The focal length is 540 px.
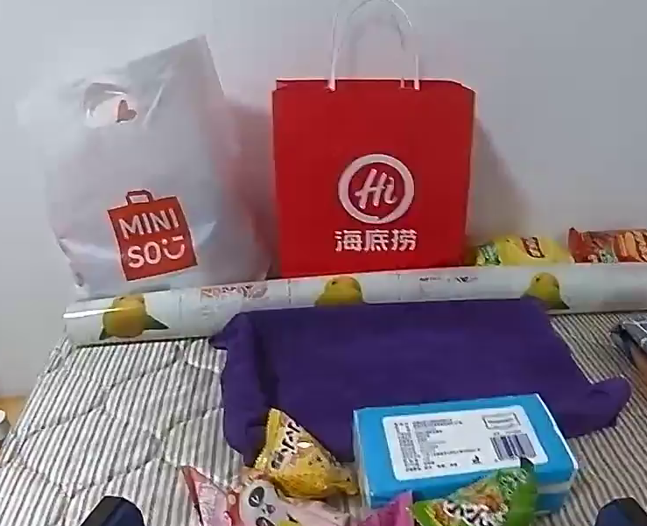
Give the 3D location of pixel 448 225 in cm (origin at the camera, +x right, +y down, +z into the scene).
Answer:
(14.9, -4.7, 63.6)

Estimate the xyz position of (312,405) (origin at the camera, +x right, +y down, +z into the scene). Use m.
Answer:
(-0.012, 0.134, 0.494)

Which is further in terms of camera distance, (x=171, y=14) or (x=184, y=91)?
(x=171, y=14)

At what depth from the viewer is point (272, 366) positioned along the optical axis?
0.547 m

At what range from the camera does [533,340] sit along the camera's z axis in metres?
0.555

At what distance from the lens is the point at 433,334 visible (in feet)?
1.953

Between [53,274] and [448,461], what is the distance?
2.120 feet

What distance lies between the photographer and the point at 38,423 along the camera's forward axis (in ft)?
1.573

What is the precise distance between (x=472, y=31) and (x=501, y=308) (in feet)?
1.222

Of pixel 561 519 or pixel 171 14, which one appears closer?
pixel 561 519

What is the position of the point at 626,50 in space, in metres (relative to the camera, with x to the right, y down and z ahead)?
(0.437, -0.338, 0.671)

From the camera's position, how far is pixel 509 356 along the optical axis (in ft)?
1.819

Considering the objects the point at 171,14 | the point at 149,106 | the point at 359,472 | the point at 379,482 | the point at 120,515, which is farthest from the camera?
the point at 171,14

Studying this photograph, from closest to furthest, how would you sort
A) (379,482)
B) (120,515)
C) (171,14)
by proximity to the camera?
(120,515)
(379,482)
(171,14)

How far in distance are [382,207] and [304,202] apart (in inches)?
3.54

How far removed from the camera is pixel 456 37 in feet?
2.167

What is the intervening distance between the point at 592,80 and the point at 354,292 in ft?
1.572

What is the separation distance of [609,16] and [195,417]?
29.94 inches

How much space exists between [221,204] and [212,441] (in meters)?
0.259

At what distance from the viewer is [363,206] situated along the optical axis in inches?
24.39

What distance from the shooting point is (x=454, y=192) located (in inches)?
24.38

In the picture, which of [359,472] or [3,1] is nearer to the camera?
[359,472]

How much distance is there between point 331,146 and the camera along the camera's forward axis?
0.587 metres
